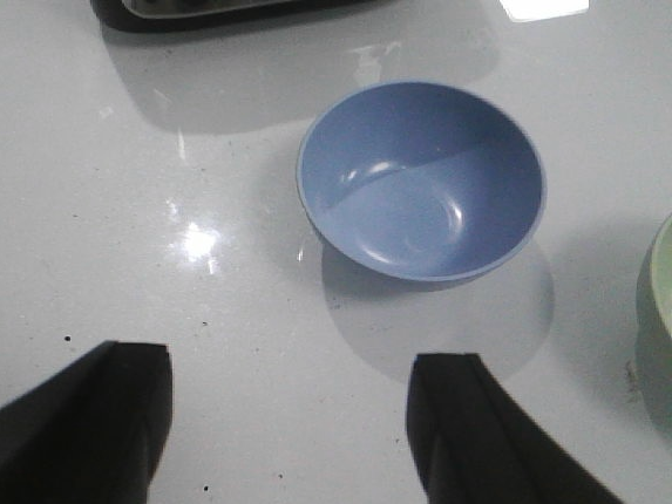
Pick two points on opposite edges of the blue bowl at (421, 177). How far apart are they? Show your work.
Actual size ~ 13.1 cm
Opposite edges: (297, 182), (544, 182)
Size in the image = 544 - 297 = 247 px
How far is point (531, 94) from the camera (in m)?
0.408
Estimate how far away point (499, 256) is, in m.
0.302
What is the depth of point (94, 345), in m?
0.326
